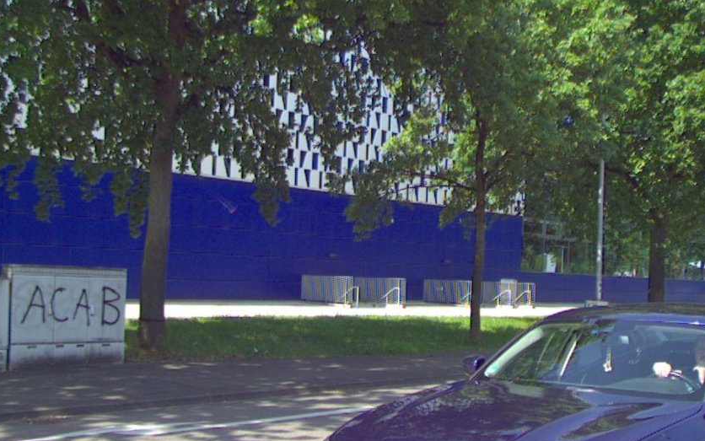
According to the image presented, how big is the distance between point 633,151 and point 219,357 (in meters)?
17.7

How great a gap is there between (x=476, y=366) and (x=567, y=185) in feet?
66.9

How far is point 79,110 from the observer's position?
15992 millimetres

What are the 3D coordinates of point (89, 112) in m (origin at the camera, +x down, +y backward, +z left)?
(-2.32, -18.65, 5.91)

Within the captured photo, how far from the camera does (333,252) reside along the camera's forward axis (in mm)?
37400

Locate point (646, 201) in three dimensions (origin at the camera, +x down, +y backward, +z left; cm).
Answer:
(-51, -2669, -903)

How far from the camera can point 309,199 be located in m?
36.7

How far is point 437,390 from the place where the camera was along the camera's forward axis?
480cm

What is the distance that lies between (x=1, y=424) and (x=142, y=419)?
1580 millimetres

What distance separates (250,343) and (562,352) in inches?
483

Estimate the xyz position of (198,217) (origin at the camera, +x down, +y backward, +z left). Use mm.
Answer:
(-81, -32605, 6036)

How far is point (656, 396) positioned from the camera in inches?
168

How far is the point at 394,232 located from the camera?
40.4 metres

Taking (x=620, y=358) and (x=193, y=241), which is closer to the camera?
(x=620, y=358)

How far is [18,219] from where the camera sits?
27.6 metres

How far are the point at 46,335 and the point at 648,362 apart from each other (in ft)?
33.1

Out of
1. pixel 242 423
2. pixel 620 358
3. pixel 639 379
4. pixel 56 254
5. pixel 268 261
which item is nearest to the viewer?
pixel 639 379

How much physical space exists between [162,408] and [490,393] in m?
7.18

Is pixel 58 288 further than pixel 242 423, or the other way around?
pixel 58 288

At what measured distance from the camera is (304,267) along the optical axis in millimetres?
36391

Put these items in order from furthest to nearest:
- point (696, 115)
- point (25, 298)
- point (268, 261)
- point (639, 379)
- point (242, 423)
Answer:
1. point (268, 261)
2. point (696, 115)
3. point (25, 298)
4. point (242, 423)
5. point (639, 379)

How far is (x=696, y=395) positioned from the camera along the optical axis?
428cm
